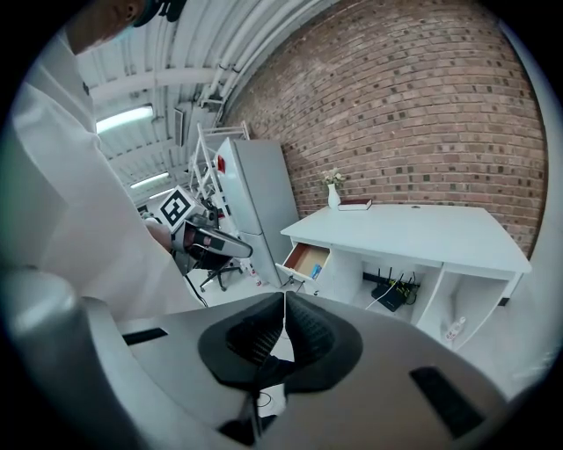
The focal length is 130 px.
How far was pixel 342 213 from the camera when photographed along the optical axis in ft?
3.186

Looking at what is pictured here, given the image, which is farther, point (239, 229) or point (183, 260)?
point (239, 229)

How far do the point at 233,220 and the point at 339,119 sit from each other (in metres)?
1.535

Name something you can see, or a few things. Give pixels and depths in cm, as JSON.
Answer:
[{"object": "drawer", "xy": [305, 258], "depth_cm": 98.2}]

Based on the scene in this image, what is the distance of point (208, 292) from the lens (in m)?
1.740

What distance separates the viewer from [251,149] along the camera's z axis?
1133mm

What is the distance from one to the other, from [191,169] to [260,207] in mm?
2890

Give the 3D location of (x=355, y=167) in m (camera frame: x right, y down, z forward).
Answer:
(0.613, -0.468, 0.960)

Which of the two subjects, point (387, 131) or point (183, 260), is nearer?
point (183, 260)

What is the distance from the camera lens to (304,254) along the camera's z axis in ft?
3.331

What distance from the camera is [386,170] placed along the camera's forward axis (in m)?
0.795

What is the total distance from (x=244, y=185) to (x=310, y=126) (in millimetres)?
847

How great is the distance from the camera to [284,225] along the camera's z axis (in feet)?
4.791

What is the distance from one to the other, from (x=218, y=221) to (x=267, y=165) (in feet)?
3.769

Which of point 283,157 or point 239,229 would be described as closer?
point 283,157

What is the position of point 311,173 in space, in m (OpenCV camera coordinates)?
(0.314, -0.520, 1.293)

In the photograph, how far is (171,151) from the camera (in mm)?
2972

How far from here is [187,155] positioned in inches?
144.06
